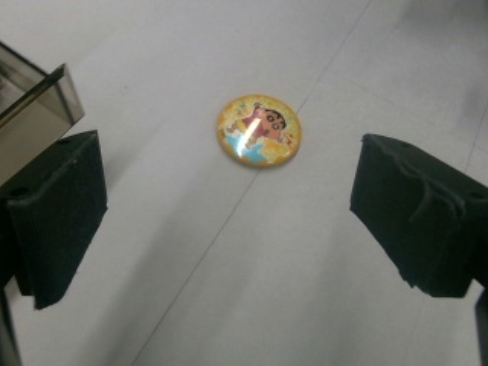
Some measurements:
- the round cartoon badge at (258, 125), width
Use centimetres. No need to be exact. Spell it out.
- four centimetres
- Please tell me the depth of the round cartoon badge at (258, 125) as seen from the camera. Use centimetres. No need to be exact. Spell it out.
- seventeen centimetres
